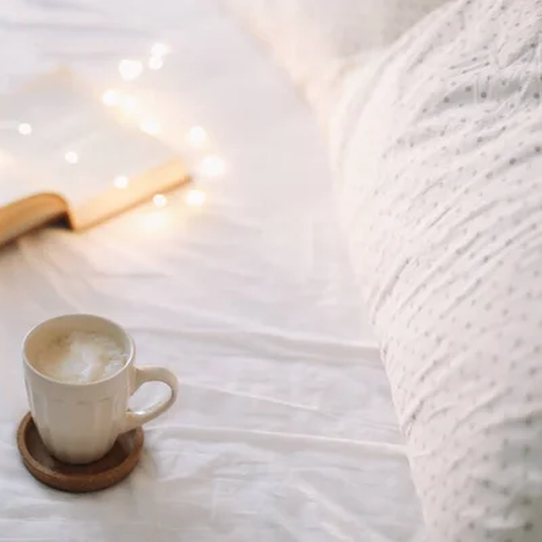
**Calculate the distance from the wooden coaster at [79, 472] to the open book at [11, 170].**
About 15.0 inches.

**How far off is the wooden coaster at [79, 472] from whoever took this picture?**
About 41.6 inches.

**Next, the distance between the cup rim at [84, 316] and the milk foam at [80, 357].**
About 1.4 inches.

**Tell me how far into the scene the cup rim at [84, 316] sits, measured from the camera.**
About 41.7 inches.

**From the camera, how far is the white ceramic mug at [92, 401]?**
About 39.7 inches.

